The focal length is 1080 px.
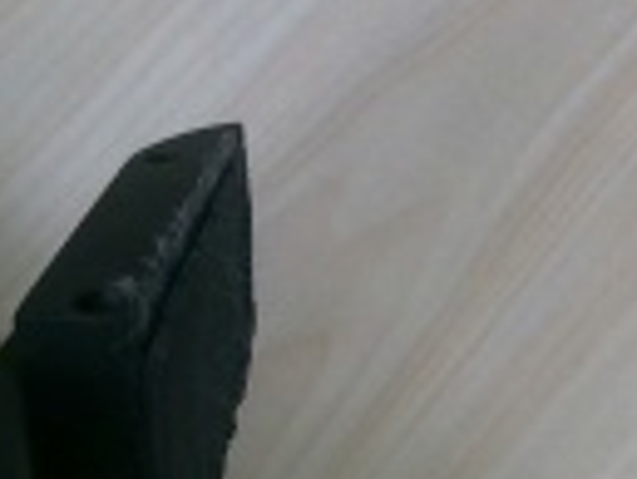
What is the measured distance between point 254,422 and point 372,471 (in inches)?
1.16

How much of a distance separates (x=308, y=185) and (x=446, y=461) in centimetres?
7.1

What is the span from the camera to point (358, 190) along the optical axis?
25.4 centimetres

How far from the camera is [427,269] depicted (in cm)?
25.1

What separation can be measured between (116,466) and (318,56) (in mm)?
191

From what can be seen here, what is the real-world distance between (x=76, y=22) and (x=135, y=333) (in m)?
0.20

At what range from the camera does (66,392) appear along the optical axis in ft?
0.24

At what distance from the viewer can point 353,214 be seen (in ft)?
0.83

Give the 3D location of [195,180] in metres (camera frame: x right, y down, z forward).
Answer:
(-0.010, -0.005, 0.095)

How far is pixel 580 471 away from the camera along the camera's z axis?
24.5 centimetres

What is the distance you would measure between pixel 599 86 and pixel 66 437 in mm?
198

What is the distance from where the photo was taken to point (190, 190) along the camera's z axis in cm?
9.3

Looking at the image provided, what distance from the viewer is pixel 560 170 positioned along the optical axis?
248 mm

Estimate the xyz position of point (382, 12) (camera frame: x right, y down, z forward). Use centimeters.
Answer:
(1.6, -5.5, 25.5)

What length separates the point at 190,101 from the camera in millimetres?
260

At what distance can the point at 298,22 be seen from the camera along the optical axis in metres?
0.26

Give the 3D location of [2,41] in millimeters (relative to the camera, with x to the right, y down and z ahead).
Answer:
(-76, -49, 267)

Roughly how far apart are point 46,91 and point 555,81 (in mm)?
123
